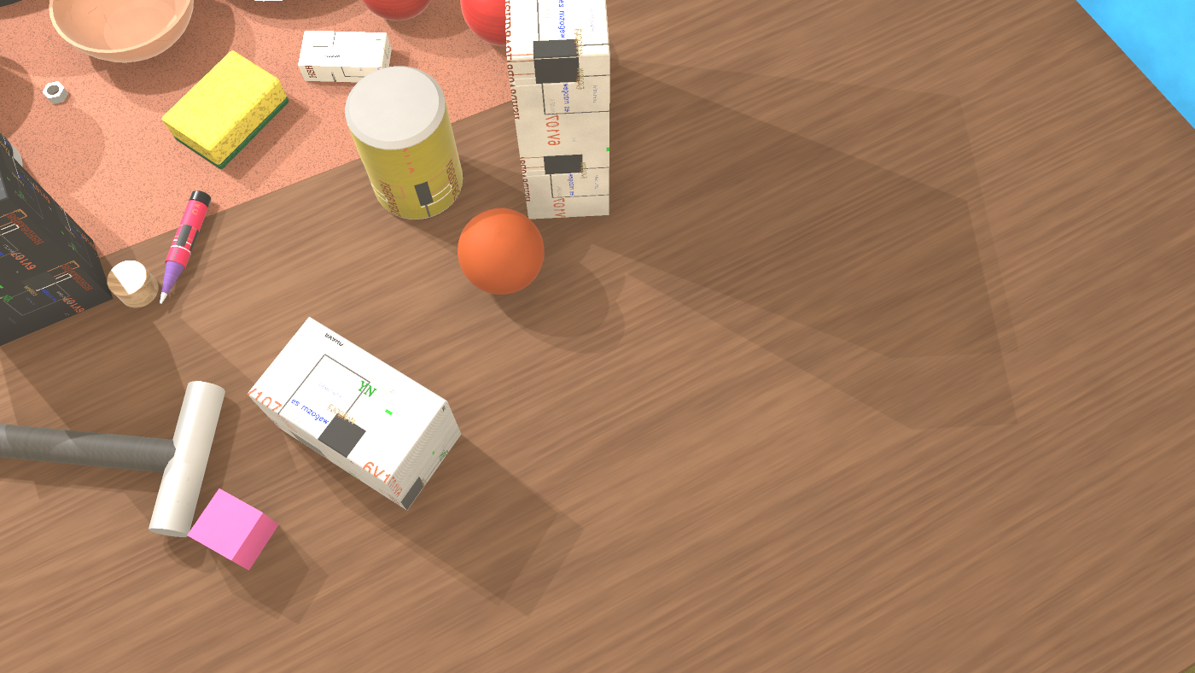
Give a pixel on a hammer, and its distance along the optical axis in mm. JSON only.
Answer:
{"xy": [137, 453], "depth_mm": 732}

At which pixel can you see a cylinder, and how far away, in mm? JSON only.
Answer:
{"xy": [132, 283], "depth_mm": 788}

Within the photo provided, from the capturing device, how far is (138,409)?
772 millimetres

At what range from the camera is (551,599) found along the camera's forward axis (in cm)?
71.5

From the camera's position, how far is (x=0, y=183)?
0.670m

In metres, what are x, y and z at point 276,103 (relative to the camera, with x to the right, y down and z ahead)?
(-0.274, -0.198, 0.867)

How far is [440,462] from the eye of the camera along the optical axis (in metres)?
0.753

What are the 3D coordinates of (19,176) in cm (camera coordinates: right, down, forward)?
(-40.4, -11.2, 71.1)

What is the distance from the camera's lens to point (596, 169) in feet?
2.529

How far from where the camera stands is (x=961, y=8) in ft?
3.011

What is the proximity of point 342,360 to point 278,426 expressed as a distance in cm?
9.5

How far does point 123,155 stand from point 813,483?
0.629 metres

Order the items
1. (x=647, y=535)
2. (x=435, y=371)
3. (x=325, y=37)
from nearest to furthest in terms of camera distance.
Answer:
(x=647, y=535) → (x=435, y=371) → (x=325, y=37)

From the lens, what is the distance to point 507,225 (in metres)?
0.758

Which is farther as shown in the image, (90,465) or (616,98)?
(616,98)

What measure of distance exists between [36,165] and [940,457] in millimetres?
771

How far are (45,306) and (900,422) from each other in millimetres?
654

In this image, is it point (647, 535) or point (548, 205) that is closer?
point (647, 535)

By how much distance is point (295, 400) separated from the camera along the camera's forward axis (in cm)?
69.4
